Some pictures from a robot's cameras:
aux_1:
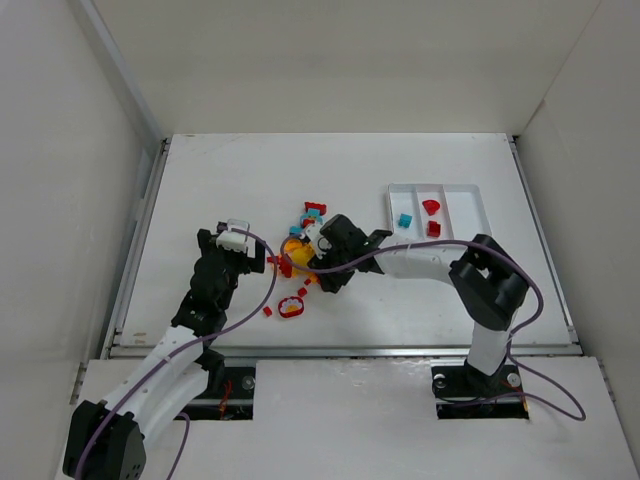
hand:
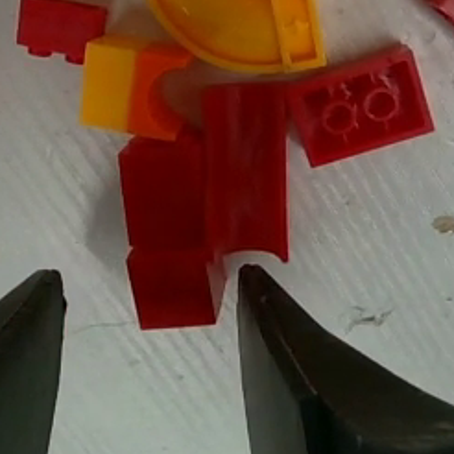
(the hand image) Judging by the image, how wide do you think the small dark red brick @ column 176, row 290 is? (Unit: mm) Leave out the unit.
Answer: 19
